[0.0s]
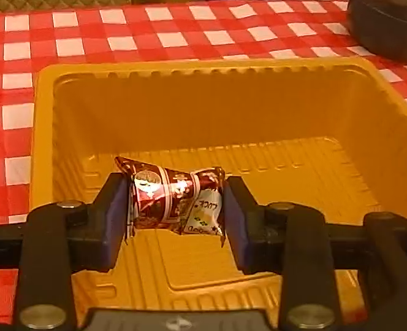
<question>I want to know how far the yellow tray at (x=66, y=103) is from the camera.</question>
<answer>about 12.0 in</answer>
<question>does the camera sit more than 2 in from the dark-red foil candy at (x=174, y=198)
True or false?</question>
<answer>true</answer>
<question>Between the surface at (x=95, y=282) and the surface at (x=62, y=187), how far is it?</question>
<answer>about 2.4 in</answer>
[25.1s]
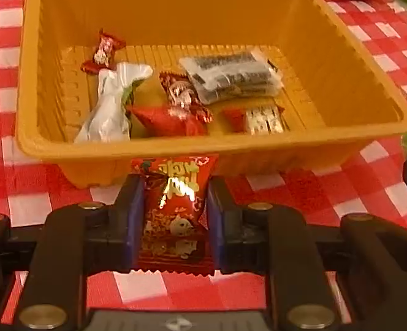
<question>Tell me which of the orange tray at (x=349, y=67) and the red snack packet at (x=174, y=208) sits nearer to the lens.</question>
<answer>the red snack packet</answer>
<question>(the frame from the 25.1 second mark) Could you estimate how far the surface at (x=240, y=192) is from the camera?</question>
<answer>about 12.6 in</answer>
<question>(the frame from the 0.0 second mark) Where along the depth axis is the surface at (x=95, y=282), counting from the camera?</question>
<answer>about 10.3 in</answer>
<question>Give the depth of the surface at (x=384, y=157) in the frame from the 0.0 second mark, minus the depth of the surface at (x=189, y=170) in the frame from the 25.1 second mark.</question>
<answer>7.2 in</answer>
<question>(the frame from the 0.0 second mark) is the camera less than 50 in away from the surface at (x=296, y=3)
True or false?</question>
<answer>true</answer>
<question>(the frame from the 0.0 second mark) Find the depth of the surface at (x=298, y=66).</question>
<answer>about 13.7 in</answer>
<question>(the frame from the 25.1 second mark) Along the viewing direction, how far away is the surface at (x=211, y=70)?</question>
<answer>about 14.1 in</answer>
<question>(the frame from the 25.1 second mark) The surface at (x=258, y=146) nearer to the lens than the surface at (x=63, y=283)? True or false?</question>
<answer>false</answer>
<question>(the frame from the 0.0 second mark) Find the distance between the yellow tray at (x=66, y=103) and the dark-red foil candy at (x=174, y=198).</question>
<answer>about 7.3 in</answer>
